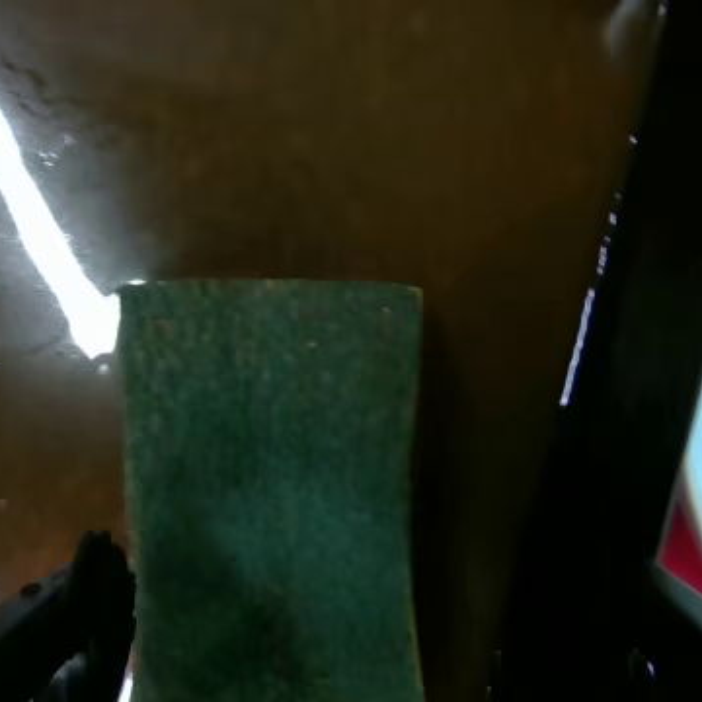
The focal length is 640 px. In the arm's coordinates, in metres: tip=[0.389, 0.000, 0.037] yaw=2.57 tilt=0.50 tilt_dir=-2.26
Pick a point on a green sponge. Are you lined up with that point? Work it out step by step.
Green sponge: pixel (273, 490)
Where the gripper would land: (350, 549)
Offset right in the image ≈ -0.013 m
Offset up in the image ≈ 0.011 m
Image right, in the arm's axes = (cos(yaw), sin(yaw)) = (cos(2.57), sin(2.57)) = (-0.841, 0.541)
Image up, in the arm's axes = (-sin(yaw), cos(yaw)) = (-0.541, -0.841)
Move = offset right × image right + offset up × image up = -0.013 × (-0.841, 0.541) + 0.011 × (-0.541, -0.841) = (0.005, -0.016) m
Target = tip + move = (0.389, 0.000) + (0.005, -0.016) = (0.394, -0.016) m
Length of the move = √(0.005² + (-0.016)²) = 0.017 m
Lined up (within 0.02 m)? 0.017 < 0.02, so yes
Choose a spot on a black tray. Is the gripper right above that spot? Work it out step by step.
Black tray: pixel (324, 156)
Where the gripper would land: (350, 549)
Offset right in the image ≈ -0.005 m
Offset up in the image ≈ 0.079 m
Image right, in the arm's axes = (cos(yaw), sin(yaw)) = (cos(2.57), sin(2.57)) = (-0.841, 0.541)
Image up, in the arm's axes = (-sin(yaw), cos(yaw)) = (-0.541, -0.841)
Move = offset right × image right + offset up × image up = -0.005 × (-0.841, 0.541) + 0.079 × (-0.541, -0.841) = (-0.039, -0.069) m
Target = tip + move = (0.389, 0.000) + (-0.039, -0.069) = (0.350, -0.069) m
Length of the move = √((-0.039)² + (-0.069)²) = 0.079 m
Lined up (within 0.02 m)? 0.079 ≥ 0.02, so no
